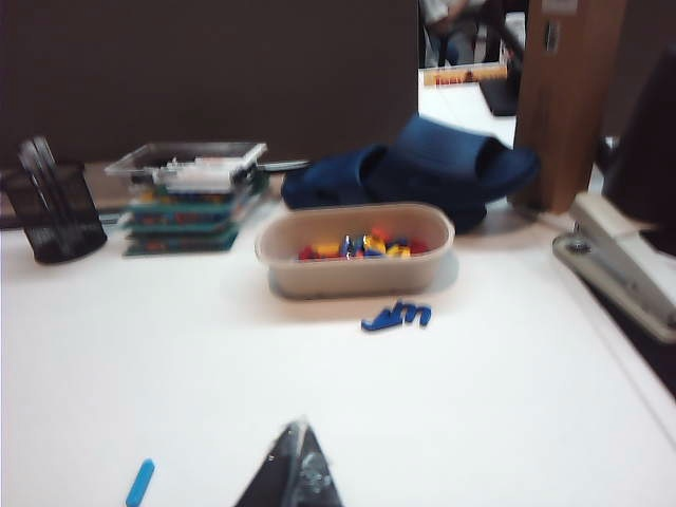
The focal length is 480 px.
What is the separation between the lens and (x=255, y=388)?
36.8cm

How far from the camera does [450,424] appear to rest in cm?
32.4

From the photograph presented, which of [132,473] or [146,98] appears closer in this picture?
[132,473]

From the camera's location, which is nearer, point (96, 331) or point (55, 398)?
point (55, 398)

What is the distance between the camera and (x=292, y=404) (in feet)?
1.153

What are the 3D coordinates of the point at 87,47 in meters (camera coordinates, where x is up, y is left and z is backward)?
(0.278, 0.348, -0.653)

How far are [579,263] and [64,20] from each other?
694 millimetres

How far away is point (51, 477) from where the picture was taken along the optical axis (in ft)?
1.030

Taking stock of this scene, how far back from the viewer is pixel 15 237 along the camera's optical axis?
2.121ft

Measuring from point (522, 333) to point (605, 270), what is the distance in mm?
113

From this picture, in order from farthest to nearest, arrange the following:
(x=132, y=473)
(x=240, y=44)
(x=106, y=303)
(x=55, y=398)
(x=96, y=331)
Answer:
(x=240, y=44) > (x=106, y=303) > (x=96, y=331) > (x=55, y=398) > (x=132, y=473)

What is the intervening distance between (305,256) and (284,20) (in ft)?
1.112

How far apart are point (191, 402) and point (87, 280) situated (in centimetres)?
25.3

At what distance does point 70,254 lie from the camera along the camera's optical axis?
0.574 metres

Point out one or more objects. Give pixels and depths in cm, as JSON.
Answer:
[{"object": "blue bar", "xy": [138, 482], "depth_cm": 30.0}, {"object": "stapler", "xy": [623, 269], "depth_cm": 41.0}]

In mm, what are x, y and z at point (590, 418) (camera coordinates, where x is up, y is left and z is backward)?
(-110, -163, -319)

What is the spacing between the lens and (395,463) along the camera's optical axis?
30.3cm

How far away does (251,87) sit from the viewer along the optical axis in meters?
0.683
